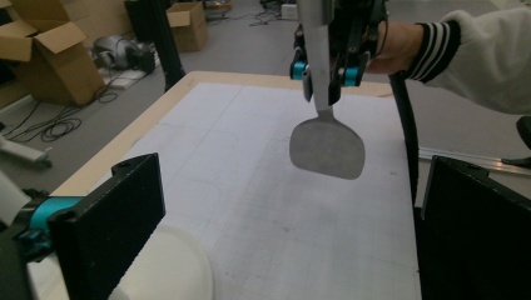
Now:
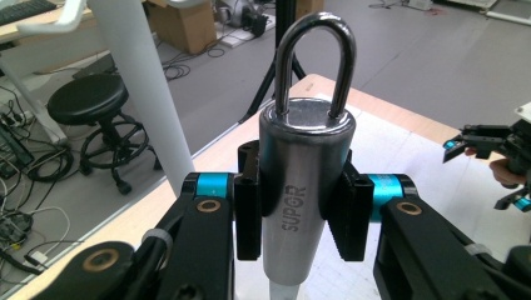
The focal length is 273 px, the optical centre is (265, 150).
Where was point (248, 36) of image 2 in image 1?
[139, 75]
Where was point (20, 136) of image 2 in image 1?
out of view
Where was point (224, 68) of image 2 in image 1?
[120, 109]
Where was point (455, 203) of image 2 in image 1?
hidden
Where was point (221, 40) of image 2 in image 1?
[110, 85]
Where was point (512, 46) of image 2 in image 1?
hidden
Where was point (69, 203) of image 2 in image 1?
out of view
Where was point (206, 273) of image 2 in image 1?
on the gripper
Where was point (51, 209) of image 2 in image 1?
out of view
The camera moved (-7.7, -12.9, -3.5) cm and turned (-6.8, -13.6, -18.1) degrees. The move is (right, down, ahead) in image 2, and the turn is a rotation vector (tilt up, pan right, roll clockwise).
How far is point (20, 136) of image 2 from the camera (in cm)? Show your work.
In image 1: out of view, so can't triangulate
Estimated depth ≈ 154.2 cm
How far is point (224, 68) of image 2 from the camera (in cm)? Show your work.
In image 1: (120, 109)
Lens distortion: small
Corrected for the turn = (120, 109) rotated by (6.8, 13.6, 18.1) degrees = (214, 49)
Disparity in y = 49 - 68 = -19 px
Pixels from centre = 49 - 150 = -101 px
Depth = (focal length * move down - pixels from centre * move ahead) / disparity = (273 * (-12.9) - (-101) * (-3.5)) / (-19) = (-3521.7 - 353.5) / (-19) = -3875.2 / (-19) = 204.0 cm
